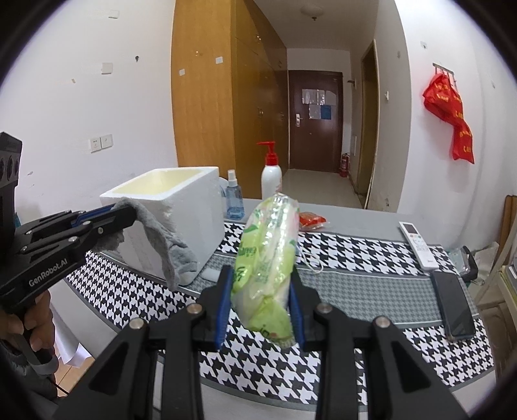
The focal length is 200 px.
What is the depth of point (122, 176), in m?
1.108
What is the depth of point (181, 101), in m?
1.369
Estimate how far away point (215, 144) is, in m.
1.483
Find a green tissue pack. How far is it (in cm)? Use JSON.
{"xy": [266, 255], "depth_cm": 10.6}
